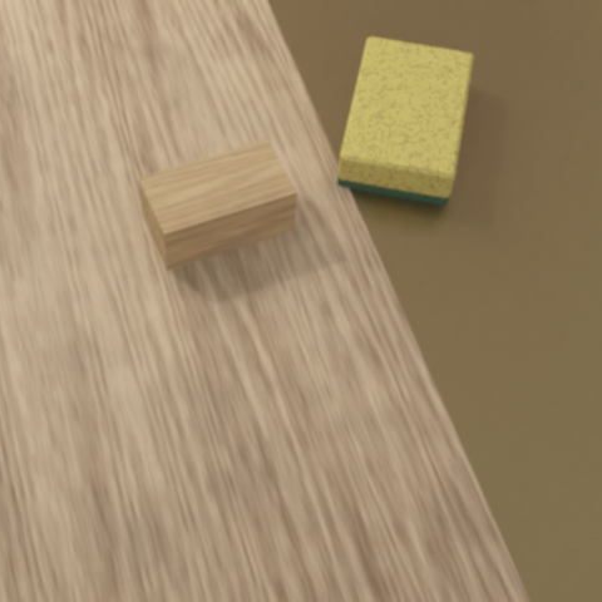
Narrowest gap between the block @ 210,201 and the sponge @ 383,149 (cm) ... 3.9
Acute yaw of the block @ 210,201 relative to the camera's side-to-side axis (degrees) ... 24
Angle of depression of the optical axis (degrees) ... 56
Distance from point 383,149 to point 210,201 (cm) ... 11.3
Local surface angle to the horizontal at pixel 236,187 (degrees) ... 0
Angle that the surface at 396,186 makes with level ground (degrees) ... 88
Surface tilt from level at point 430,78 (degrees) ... 0
